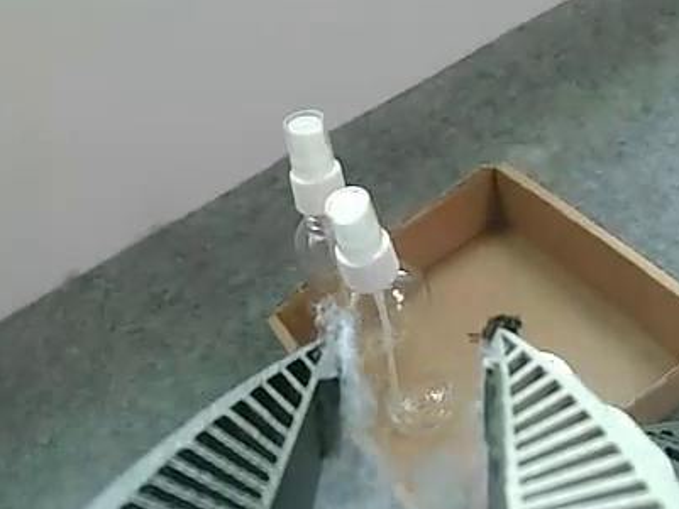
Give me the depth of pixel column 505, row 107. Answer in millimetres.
508
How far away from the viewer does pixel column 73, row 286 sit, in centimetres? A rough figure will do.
51
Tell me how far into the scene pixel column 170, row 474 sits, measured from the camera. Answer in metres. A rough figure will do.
0.10
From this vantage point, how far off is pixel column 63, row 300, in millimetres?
506
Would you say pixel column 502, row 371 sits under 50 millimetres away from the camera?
No
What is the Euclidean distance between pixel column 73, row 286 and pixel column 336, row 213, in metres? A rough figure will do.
0.29
